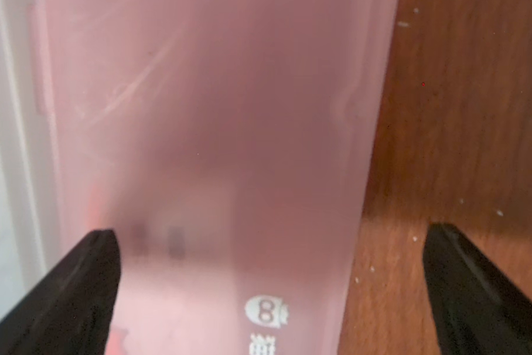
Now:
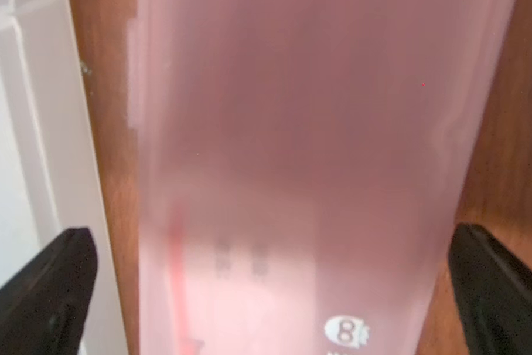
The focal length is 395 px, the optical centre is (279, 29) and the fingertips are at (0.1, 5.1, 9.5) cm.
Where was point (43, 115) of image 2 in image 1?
[15, 37]
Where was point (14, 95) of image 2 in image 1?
out of view
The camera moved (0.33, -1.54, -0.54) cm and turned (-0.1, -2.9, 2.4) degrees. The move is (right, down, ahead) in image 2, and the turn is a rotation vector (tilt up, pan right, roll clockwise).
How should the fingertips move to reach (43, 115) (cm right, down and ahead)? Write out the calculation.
Same point in image 1: (15, 37)
Lens distortion: small
Corrected for the turn = (15, 37) rotated by (0.1, 2.9, -2.4) degrees = (44, 46)
Disparity in y = 46 - 115 = -69 px
Pixels from centre = 46 - 29 = 17 px
Depth = (focal length * move down - pixels from centre * move ahead) / disparity = (395 * (-1.54) - 17 * (-0.54)) / (-69) = (-608.3 - (-9.18)) / (-69) = -599.12 / (-69) = 8.7 cm
Right of the camera = (x - centre x) * depth / focal length = (43 - 279) * 8.7 / 395 = -5.2 cm
Down from the camera = (y - centre y) * depth / focal length = (115 - 29) * 8.7 / 395 = 1.9 cm
From the fingertips = (right, down, depth) - fingertips = (-5.2, 1.9, 8.7) - (0.1, 5.1, 9.5) = (-5.3, -3.2, -0.8) cm
If I closed now, would that point be between the fingertips? no
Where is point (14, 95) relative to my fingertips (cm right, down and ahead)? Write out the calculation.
Same point in image 1: out of view, so can't triangulate
Depth by eye: about 9.0 cm
Right of the camera = (x - centre x) * depth / focal length = (14 - 279) * 9.0 / 395 = -6.0 cm
Down from the camera = (y - centre y) * depth / focal length = (95 - 29) * 9.0 / 395 = 1.5 cm
From the fingertips = (right, down, depth) - fingertips = (-6.0, 1.5, 9.0) - (0.1, 5.1, 9.5) = (-6.1, -3.6, -0.5) cm
If I closed now, would that point be between the fingertips? no
